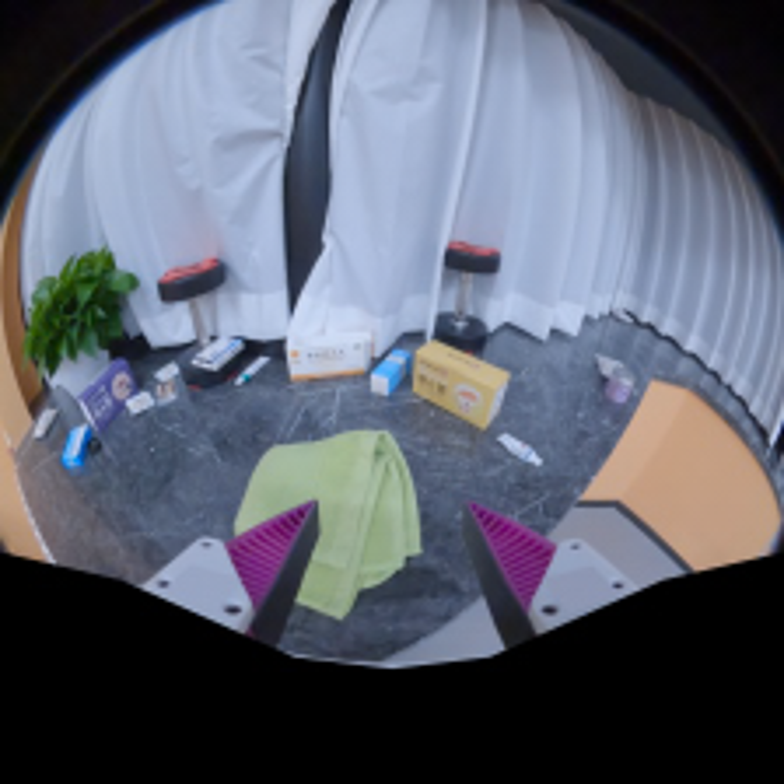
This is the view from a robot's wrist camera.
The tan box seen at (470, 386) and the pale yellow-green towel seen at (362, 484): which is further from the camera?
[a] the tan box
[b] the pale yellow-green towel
a
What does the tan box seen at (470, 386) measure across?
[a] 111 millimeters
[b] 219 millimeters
a
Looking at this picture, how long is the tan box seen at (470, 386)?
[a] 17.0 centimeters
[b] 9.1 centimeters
a
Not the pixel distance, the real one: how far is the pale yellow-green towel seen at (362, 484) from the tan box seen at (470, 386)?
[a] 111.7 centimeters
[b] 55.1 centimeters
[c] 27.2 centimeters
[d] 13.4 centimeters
c
